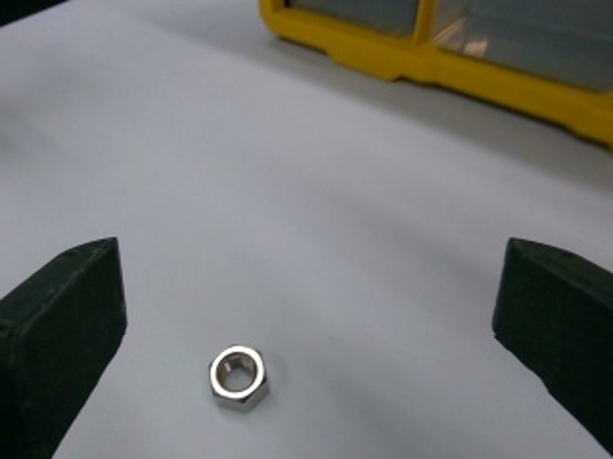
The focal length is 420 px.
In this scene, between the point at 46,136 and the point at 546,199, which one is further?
the point at 46,136

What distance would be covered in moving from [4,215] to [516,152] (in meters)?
0.29

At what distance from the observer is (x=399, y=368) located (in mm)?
160

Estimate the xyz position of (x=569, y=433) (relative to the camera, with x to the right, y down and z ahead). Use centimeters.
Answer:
(8.6, 6.7, 14.4)

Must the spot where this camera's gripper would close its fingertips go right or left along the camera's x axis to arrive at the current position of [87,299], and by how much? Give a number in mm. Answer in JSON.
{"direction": "left", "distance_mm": 40}

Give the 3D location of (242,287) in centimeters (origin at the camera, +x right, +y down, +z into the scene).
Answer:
(-2.9, 2.6, 18.6)

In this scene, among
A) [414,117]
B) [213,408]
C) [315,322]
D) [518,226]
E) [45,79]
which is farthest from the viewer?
[45,79]

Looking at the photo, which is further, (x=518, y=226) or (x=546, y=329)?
(x=518, y=226)

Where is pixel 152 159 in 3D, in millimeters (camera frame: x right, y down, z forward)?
(-95, -43, 249)

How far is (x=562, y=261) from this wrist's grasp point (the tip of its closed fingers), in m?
0.06

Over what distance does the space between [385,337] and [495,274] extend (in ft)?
0.19

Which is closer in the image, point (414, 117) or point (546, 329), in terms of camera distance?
point (546, 329)

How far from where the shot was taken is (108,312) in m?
0.08

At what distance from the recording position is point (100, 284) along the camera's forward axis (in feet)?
0.26

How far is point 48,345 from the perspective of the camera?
63mm

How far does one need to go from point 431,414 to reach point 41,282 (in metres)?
0.13

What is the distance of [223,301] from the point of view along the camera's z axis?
0.596 feet

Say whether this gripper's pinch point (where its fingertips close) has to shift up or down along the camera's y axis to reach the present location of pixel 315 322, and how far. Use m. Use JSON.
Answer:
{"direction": "down", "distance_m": 0.032}

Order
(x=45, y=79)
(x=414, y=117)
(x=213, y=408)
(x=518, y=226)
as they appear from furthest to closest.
1. (x=45, y=79)
2. (x=414, y=117)
3. (x=518, y=226)
4. (x=213, y=408)

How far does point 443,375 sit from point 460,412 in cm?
1.3

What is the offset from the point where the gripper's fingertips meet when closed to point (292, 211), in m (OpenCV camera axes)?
(-0.007, -0.016, 0.103)

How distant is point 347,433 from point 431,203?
0.12 metres

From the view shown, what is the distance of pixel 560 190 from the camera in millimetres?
218

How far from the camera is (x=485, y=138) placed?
24.8cm

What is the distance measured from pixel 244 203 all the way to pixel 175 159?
0.06 meters

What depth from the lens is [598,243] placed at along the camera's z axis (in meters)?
0.20

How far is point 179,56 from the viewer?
1.113ft
